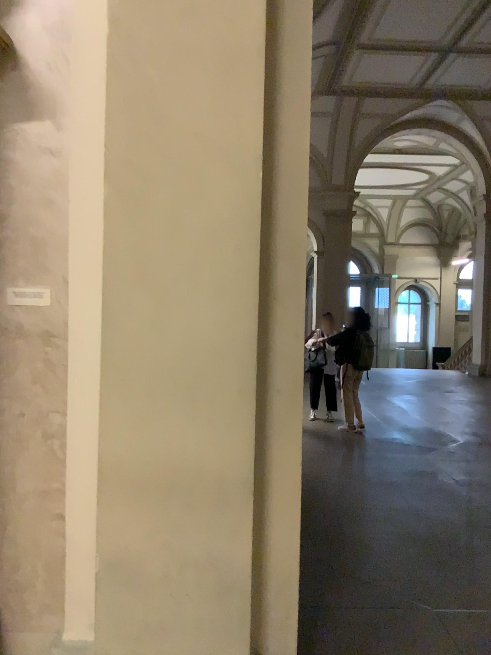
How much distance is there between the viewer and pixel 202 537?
1.91 meters

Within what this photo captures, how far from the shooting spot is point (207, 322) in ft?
6.19

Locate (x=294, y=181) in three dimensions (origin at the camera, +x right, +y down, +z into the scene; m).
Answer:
(0.18, -0.54, 2.05)

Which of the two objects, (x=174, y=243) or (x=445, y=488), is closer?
(x=174, y=243)

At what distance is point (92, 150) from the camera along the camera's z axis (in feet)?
6.72

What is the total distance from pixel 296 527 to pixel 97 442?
0.83 m

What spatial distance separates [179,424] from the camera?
189 cm

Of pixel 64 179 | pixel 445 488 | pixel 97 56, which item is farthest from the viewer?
pixel 445 488

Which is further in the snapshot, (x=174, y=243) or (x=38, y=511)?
(x=38, y=511)

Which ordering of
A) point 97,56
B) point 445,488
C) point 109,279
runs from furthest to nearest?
point 445,488 > point 97,56 > point 109,279

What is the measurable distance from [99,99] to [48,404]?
1211 millimetres

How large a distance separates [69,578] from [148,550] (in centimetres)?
47

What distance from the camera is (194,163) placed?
73.6 inches

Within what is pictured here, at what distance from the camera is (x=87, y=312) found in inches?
82.5

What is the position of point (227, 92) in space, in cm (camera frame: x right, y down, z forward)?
(-6, -80, 186)

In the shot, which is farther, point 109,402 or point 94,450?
point 94,450

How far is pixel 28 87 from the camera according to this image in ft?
7.27

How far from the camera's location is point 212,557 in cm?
191

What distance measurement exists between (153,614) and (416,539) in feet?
8.00

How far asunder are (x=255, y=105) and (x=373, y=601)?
8.45 ft

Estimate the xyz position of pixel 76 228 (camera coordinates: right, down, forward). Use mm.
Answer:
(-663, -382, 2125)

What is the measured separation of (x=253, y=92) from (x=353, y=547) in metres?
2.92

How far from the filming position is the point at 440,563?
3.42m
